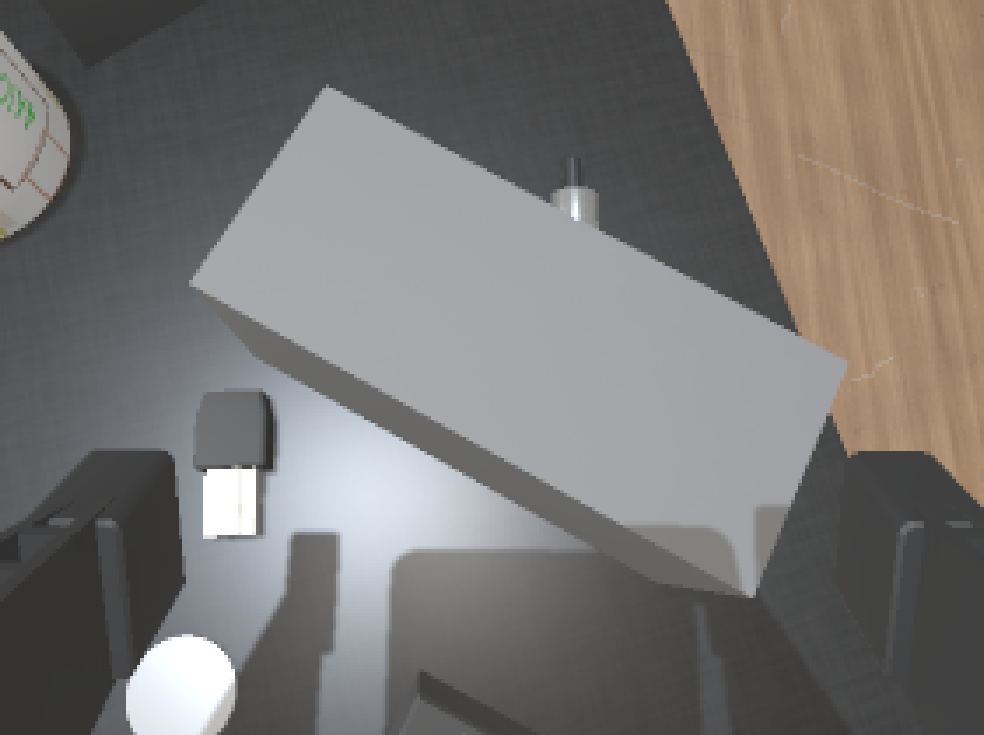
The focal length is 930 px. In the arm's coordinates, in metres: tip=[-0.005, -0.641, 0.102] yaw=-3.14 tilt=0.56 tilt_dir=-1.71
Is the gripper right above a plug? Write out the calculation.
Plug: pixel (232, 460)
Spot straight below the gripper: (466, 533)
Gap right in the picture: about -0.055 m
Gap up in the picture: about 0.016 m
Picture right, in the arm's axes = (cos(yaw), sin(yaw)) = (cos(-3.14), sin(-3.14)) = (-1.000, -0.002)
Picture up, in the arm's axes = (-sin(yaw), cos(yaw)) = (0.002, -1.000)
Move = gap right * picture right + gap up * picture up = -0.055 * (-1.000, -0.002) + 0.016 * (0.002, -1.000) = (0.055, -0.016) m
Target = tip + move = (-0.005, -0.641) + (0.055, -0.016) = (0.050, -0.657) m
Distance to move = sqrt(0.055^2 + (-0.016)^2) = 0.057 m
Lined up (within 0.02 m)? 0.057 >= 0.02, so no
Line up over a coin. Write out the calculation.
Coin: pixel (180, 694)
Spot straight below the gripper: (466, 533)
Gap right in the picture: about -0.064 m
Gap up in the picture: about -0.035 m
Picture right, in the arm's axes = (cos(yaw), sin(yaw)) = (cos(-3.14), sin(-3.14)) = (-1.000, -0.002)
Picture up, in the arm's axes = (-sin(yaw), cos(yaw)) = (0.002, -1.000)
Move = gap right * picture right + gap up * picture up = -0.064 * (-1.000, -0.002) + (-0.035) * (0.002, -1.000) = (0.064, 0.035) m
Target = tip + move = (-0.005, -0.641) + (0.064, 0.035) = (0.059, -0.606) m
Distance to move = sqrt(0.064^2 + 0.035^2) = 0.073 m
Already lined up (within 0.02 m)? 0.073 >= 0.02, so no
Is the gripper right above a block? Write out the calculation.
Block: pixel (523, 348)
Spot straight below the gripper: (466, 533)
Gap right in the picture: about 0.007 m
Gap up in the picture: about 0.032 m
Picture right, in the arm's axes = (cos(yaw), sin(yaw)) = (cos(-3.14), sin(-3.14)) = (-1.000, -0.002)
Picture up, in the arm's axes = (-sin(yaw), cos(yaw)) = (0.002, -1.000)
Move = gap right * picture right + gap up * picture up = 0.007 * (-1.000, -0.002) + 0.032 * (0.002, -1.000) = (-0.007, -0.032) m
Target = tip + move = (-0.005, -0.641) + (-0.007, -0.032) = (-0.012, -0.673) m
Distance to move = sqrt((-0.007)^2 + (-0.032)^2) = 0.033 m
Lined up (within 0.02 m)? 0.033 >= 0.02, so no
